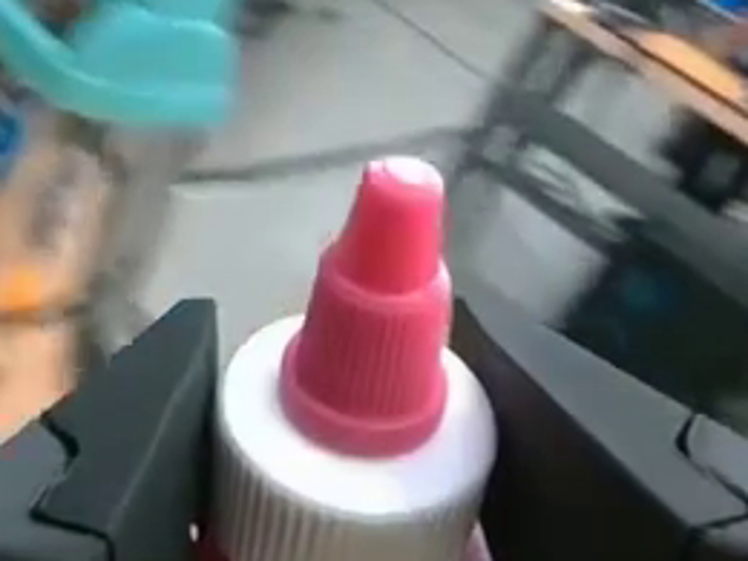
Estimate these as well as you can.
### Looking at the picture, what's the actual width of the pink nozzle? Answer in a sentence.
A grasp on the pink nozzle requires a jaw opening of about 12 mm.

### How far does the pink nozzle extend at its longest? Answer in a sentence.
The overall length of the pink nozzle works out to 26 mm.

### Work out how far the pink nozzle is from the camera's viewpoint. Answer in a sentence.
The camera sees the pink nozzle at a depth of 80 mm.

